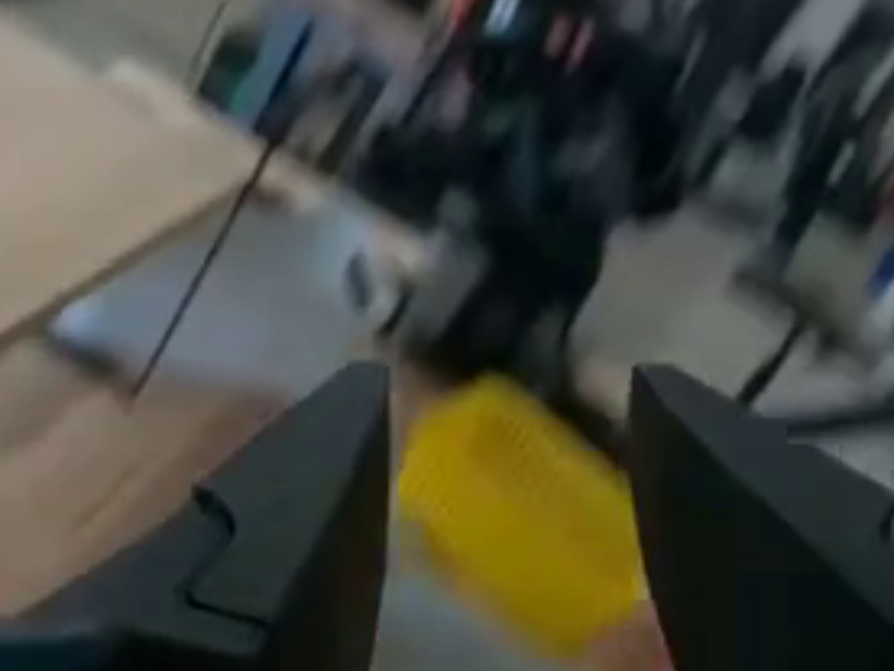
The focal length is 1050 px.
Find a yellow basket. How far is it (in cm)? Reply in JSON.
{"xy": [513, 497], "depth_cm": 57.8}
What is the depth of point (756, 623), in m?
0.076
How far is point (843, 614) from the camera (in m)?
0.064
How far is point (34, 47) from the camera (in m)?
0.509
